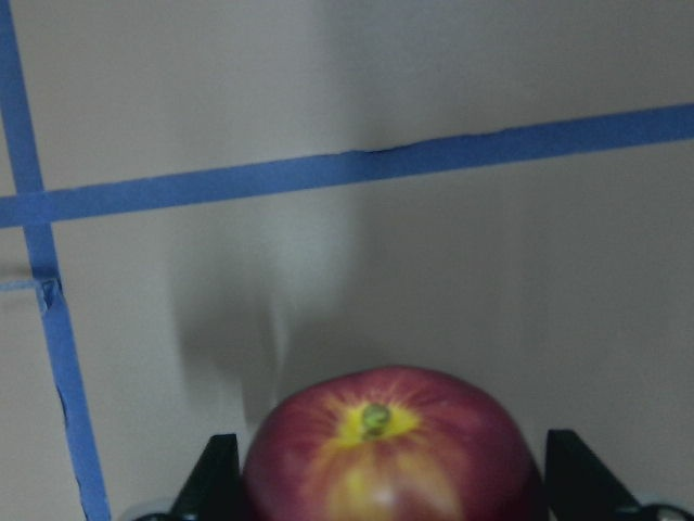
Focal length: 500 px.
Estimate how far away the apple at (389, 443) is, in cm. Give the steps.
Physical span ≈ 8.3 cm
Endpoints: (252, 443), (525, 443)
Span in pixels = 525 - 252 = 273 px
Depth = focal length * physical span / span in pixels = 500 * 8.3 / 273 = 15.2 cm
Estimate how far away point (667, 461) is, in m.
0.16
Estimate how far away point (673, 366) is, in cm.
15.1
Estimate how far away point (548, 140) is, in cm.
14.8
